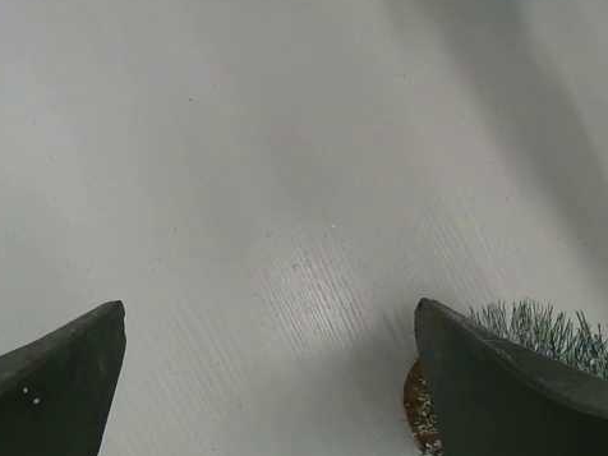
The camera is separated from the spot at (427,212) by 395 mm.
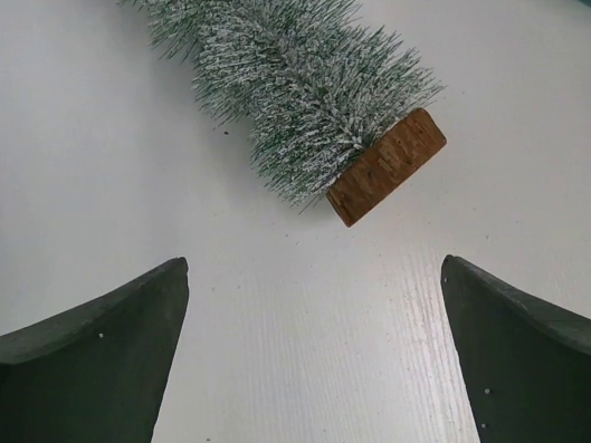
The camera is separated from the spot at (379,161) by 277 mm.
